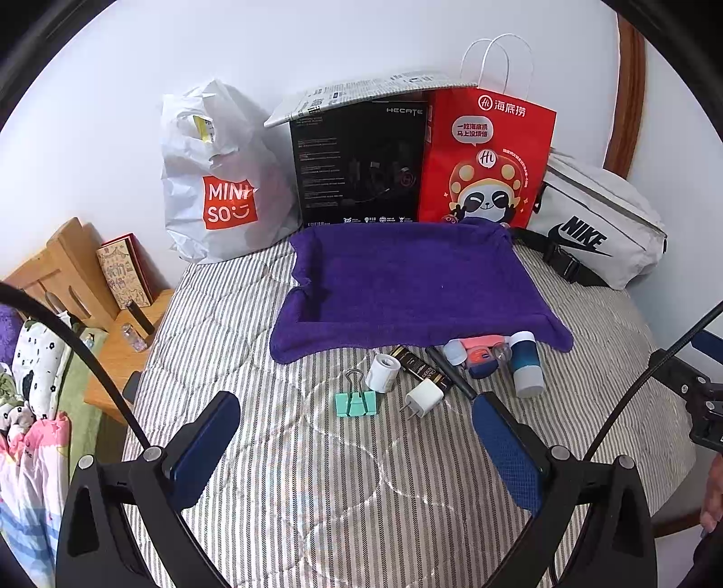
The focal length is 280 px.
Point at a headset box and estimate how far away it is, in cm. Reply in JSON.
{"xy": [357, 156], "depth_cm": 38.6}
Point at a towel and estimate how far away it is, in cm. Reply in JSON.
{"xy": [377, 284], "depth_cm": 39.0}
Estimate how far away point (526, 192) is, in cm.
40.9
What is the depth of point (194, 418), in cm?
27.0
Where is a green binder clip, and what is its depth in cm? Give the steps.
Position in the image: (350, 403)
Edges: (335, 394), (373, 391)
Span in the image = √((373 − 335)² + (394 − 391)²) = 38 px
Actual span ≈ 4.0 cm
Depth = focal length × actual span ÷ span in the image = 280 × 4.0 ÷ 38 = 29.5 cm
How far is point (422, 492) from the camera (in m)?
0.22
